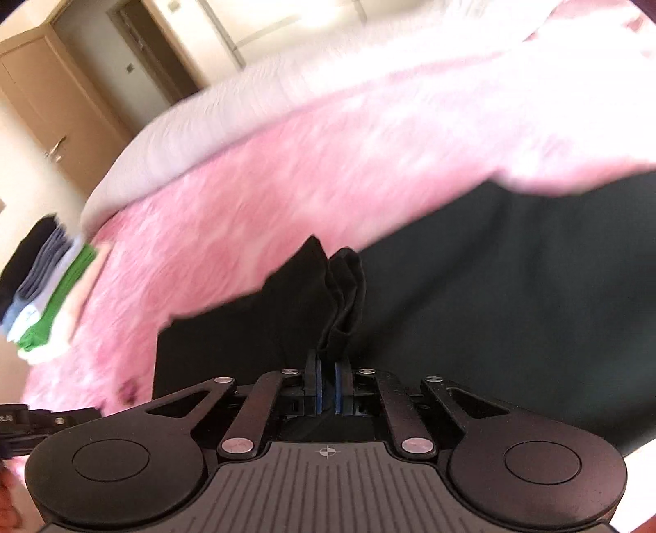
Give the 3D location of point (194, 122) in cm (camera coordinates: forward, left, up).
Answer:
(69.0, 36.9, 43.6)

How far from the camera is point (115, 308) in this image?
0.470 metres

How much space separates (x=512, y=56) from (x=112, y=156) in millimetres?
2387

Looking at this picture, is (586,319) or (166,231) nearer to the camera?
(586,319)

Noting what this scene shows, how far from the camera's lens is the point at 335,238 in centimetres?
32.1

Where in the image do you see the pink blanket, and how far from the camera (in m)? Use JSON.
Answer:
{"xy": [287, 172], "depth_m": 0.462}

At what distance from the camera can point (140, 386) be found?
30.5 cm

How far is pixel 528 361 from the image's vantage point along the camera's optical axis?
160 millimetres

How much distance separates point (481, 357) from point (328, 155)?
37.9cm

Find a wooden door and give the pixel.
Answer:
(45,110)

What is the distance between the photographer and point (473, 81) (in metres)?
0.462

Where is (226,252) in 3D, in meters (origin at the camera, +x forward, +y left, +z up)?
(0.394, 0.140, 0.040)

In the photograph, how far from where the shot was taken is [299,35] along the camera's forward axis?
1.534 metres

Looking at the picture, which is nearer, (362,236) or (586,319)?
(586,319)

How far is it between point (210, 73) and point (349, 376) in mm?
2336

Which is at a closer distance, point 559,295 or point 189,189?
point 559,295

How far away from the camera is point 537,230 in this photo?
0.672 feet

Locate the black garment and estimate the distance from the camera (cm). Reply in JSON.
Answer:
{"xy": [471, 287], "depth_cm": 20.9}

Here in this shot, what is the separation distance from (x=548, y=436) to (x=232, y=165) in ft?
2.200

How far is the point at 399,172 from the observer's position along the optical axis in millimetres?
353
